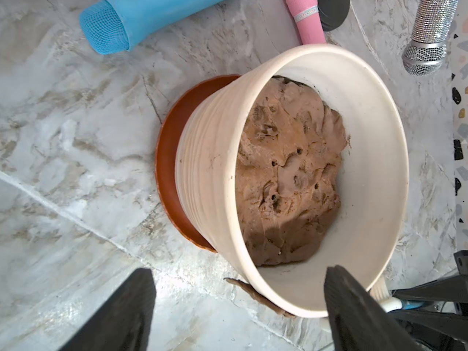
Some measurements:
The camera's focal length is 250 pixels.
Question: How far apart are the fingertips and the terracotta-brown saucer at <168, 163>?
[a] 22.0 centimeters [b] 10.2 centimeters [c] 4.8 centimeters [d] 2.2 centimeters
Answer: a

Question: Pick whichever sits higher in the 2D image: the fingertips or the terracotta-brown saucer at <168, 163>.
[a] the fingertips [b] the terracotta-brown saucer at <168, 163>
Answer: b

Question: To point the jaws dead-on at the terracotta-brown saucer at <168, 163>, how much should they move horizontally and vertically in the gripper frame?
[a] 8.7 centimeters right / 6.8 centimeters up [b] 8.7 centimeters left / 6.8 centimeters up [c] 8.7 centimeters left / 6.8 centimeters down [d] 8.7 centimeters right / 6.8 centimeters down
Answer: c

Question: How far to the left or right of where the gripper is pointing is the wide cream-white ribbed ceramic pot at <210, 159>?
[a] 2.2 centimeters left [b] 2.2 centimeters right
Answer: a

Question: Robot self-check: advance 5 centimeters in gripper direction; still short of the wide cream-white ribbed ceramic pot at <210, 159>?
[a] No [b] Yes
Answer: b

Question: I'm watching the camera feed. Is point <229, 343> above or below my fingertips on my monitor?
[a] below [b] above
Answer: a

